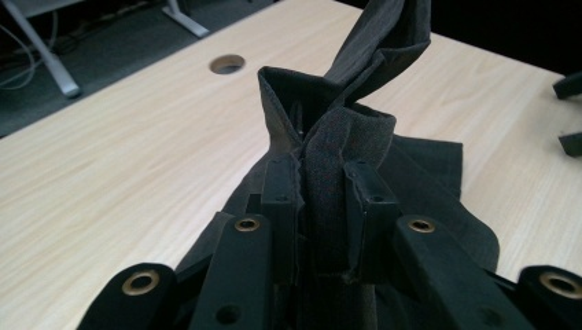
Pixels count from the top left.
### Is point x=109, y=257 out past 0.57 m from the camera?
(1) Yes (2) No
(2)

### Next: depth of point x=188, y=59 minus depth of point x=190, y=150.
(1) 0.113 m (2) 0.057 m
(1)

### What's the depth to point x=111, y=77?
(1) 2.785 m (2) 1.513 m (3) 0.446 m (4) 0.822 m
(2)

### Point x=497, y=145 and point x=89, y=275: which is further from the camera?
(1) point x=497, y=145 (2) point x=89, y=275
(1)

### Camera-to-point x=426, y=138 range?
(1) 0.111 m (2) 0.189 m (3) 0.324 m (4) 0.065 m
(3)

### How far is point x=426, y=138 located from point x=190, y=150?
(1) 0.159 m (2) 0.256 m
(2)

